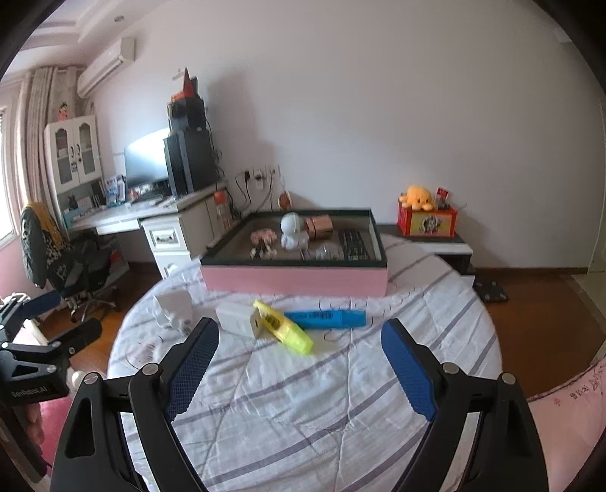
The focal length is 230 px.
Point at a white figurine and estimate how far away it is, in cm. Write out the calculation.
Pixel: (295, 238)
Endpoints: (294, 212), (295, 248)
Size in the image = sqrt((295 - 294)^2 + (248 - 212)^2) = 36 px
Real size: about 6.6 cm
Distance = focal length * real size / size in the image = 230 * 6.6 / 36 = 42.2 cm
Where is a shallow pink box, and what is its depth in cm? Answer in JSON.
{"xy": [228, 267], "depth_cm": 33.0}
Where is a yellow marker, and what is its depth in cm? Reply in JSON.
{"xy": [287, 330], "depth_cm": 25.0}
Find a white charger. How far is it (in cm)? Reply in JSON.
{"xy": [236, 318], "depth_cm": 25.5}
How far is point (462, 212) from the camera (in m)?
1.213
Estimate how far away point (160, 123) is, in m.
1.292
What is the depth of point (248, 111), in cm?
118.3
